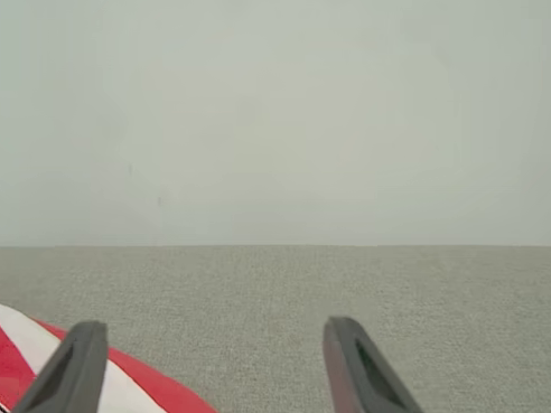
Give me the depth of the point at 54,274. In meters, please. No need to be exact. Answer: 0.44 metres.
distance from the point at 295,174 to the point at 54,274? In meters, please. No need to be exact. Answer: 0.32 metres.
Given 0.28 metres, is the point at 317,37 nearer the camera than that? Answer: No.
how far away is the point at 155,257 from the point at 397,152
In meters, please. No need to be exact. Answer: 0.32 metres.
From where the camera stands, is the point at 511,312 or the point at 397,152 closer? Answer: The point at 511,312.
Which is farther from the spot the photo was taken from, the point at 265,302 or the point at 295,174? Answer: The point at 295,174.
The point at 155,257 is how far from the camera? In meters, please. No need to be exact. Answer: 0.48 metres.
